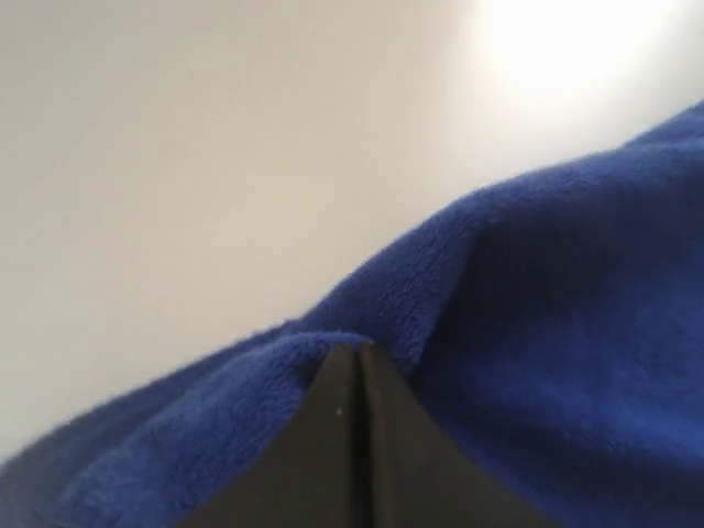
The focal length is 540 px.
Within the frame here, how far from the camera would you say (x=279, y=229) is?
196 millimetres

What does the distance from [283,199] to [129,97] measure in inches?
3.39

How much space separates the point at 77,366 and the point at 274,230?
0.076m

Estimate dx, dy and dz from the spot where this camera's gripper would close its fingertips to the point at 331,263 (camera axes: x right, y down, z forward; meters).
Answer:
(-0.008, -0.024, 0.067)

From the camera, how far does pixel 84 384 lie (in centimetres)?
16.8

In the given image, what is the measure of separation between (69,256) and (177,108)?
0.075 meters

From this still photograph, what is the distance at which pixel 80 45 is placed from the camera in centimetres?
24.7

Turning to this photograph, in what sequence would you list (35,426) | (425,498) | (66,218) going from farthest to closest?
(66,218)
(35,426)
(425,498)

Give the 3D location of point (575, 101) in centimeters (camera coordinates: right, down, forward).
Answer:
(9.4, -5.7, 22.7)

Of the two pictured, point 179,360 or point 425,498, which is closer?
point 425,498

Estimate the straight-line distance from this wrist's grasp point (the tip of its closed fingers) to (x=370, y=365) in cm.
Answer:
2.0

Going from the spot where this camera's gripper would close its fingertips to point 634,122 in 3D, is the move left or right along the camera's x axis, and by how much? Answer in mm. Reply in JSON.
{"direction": "right", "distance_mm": 113}

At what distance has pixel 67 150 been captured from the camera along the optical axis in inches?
8.49

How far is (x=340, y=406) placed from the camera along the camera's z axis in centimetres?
8.8

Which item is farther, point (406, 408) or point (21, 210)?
point (21, 210)

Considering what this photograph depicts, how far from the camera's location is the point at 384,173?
8.20 inches

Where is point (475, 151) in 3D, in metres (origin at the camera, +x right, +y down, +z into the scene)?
(0.049, -0.035, 0.213)

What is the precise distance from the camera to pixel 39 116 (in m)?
0.225

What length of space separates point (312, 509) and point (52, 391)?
0.451ft

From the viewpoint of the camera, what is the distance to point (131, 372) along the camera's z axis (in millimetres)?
169

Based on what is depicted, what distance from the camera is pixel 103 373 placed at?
169mm

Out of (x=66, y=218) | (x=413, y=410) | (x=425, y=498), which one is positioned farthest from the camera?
(x=66, y=218)

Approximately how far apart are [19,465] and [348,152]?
0.148 meters

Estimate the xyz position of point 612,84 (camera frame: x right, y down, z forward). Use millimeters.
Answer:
(112, -66, 233)

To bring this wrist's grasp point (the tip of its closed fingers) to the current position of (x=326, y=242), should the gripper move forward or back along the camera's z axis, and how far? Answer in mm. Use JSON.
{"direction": "forward", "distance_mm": 72}

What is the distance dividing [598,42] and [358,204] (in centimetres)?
14.2

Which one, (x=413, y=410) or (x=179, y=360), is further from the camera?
(x=179, y=360)
